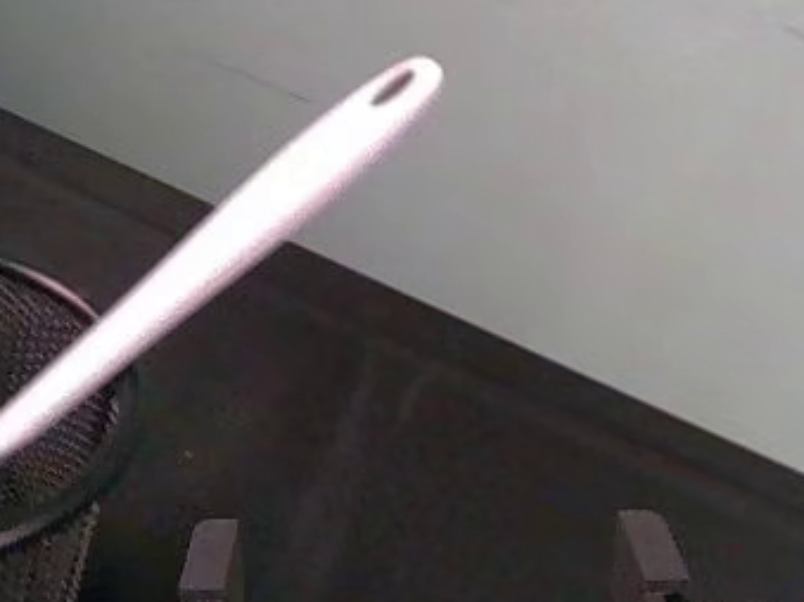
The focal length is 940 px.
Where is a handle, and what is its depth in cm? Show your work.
Position in the image: (314, 167)
Edges: (172, 255), (210, 300)
Span in the image = √((210 - 172)² + (300 - 255)²) = 59 px
Actual span ≈ 1.2 cm
Distance from the camera = focal length · actual span / span in the image = 940 · 1.2 / 59 = 19.1 cm
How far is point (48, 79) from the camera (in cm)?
82.8
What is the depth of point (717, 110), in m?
0.669
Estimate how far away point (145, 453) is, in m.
0.319
